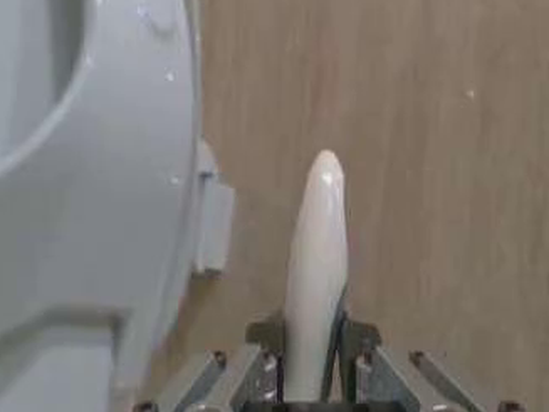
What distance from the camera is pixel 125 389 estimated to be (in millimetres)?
370

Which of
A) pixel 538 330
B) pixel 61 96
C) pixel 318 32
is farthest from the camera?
pixel 318 32

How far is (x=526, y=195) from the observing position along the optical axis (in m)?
0.538

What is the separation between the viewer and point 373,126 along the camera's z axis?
0.651m

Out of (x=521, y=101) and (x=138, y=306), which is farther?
(x=521, y=101)

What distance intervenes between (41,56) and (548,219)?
462 mm

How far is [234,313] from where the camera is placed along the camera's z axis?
74.9cm

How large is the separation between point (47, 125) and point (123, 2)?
85 mm

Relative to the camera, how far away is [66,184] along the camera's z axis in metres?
0.311

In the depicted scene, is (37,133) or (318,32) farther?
(318,32)

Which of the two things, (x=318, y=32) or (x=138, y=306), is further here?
(x=318, y=32)

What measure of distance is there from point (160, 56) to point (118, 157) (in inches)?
2.53

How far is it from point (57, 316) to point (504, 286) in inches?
16.59

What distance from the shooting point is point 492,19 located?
574 mm

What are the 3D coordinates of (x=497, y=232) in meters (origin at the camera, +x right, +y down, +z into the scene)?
(0.230, 0.021, 0.552)

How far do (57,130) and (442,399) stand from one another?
0.243 m

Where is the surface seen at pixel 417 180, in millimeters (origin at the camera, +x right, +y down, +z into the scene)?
(162, -22, 610)

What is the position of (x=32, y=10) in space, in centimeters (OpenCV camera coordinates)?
(-15.7, -9.5, 35.0)

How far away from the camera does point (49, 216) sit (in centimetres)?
30.6

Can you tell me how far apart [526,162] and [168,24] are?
0.375 metres

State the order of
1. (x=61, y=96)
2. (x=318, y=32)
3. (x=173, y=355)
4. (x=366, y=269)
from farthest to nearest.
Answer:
(x=173, y=355)
(x=318, y=32)
(x=366, y=269)
(x=61, y=96)

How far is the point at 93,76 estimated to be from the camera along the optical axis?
12.69 inches

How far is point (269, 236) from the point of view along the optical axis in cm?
72.8
